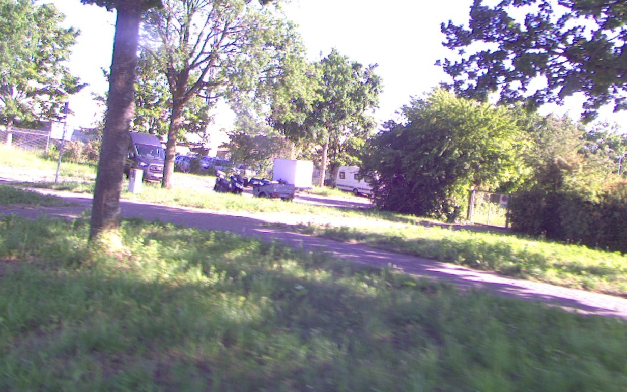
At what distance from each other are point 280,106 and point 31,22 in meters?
25.9

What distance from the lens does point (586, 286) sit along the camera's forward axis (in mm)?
7576

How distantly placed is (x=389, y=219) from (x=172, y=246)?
1293 centimetres

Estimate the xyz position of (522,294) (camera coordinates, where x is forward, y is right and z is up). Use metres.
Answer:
(6.88, 2.97, -1.34)

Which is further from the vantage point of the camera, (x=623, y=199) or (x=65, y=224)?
(x=623, y=199)

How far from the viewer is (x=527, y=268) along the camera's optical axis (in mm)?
8460

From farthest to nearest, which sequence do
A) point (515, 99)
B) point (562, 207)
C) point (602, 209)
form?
1. point (562, 207)
2. point (602, 209)
3. point (515, 99)

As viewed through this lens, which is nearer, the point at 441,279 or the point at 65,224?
the point at 441,279

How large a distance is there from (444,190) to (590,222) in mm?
6856

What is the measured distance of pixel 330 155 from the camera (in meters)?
49.8

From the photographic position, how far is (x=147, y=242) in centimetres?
723

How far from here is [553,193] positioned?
19.1 metres

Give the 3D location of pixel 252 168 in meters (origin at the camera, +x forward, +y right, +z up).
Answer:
(44.79, -5.24, 2.32)

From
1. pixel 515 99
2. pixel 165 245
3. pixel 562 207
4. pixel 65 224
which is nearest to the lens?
pixel 165 245

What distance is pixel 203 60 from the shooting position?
16694 millimetres

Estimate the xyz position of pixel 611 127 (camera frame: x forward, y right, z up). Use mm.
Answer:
(58386, 36683, 8110)

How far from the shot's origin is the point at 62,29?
34.6 meters

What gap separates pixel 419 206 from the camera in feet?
75.1

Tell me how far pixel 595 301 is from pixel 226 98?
1384cm

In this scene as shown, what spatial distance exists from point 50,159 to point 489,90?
29854mm

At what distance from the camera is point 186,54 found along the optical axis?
17625 mm

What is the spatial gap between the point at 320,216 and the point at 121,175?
1019 cm

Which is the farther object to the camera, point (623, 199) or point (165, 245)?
point (623, 199)
